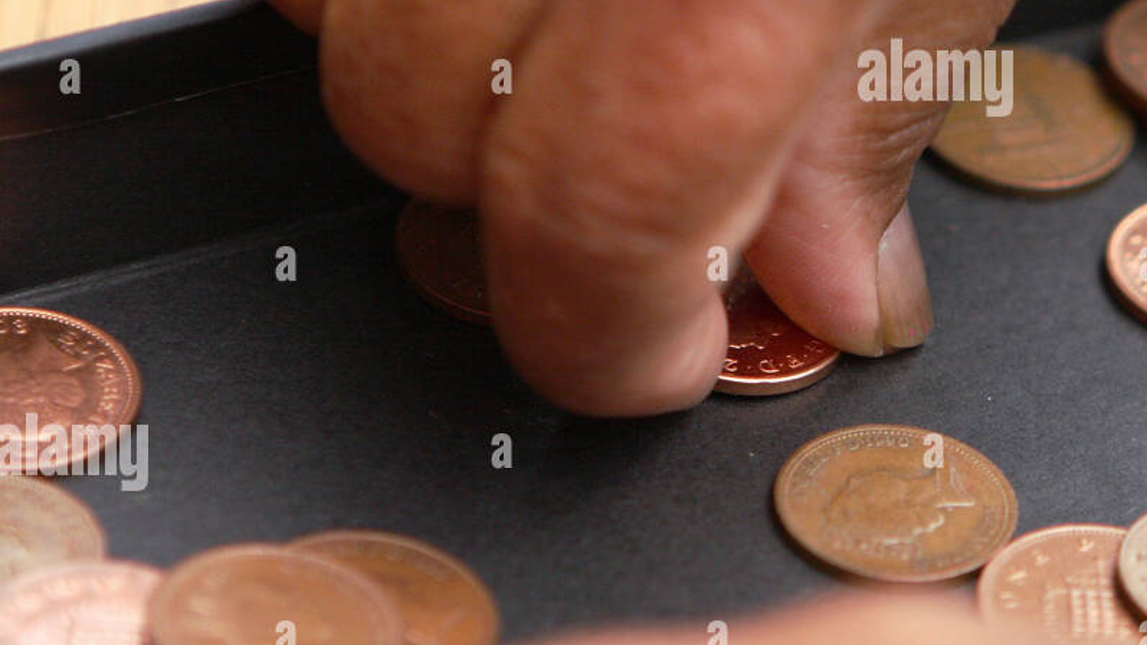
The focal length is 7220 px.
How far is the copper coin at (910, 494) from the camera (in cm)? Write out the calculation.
Endpoints: (772, 498), (1018, 511)
Physical span ~ 2.0 cm
Span in pixels = sqrt((1018 - 772)**2 + (511 - 498)**2) = 246 px
Distance from the camera = focal length * physical span / span in pixels = 7220 * 2.0 / 246 = 58.7 cm
